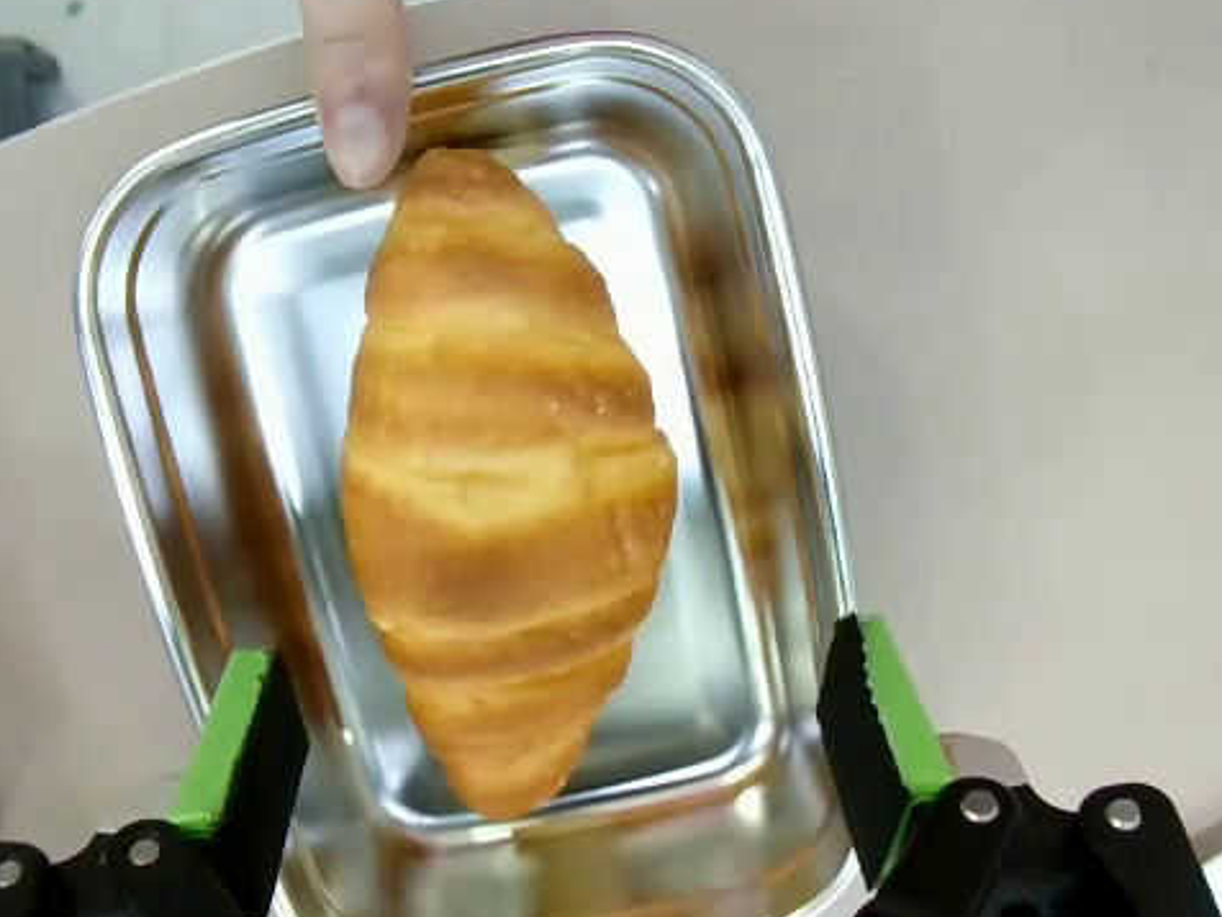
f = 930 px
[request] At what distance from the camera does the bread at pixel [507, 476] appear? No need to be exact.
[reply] Approximately 17 cm.
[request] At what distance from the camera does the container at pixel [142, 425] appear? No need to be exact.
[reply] Approximately 17 cm.
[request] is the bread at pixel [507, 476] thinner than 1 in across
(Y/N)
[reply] N
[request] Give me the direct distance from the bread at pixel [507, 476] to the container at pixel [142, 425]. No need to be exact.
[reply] Roughly 7 cm in a straight line.
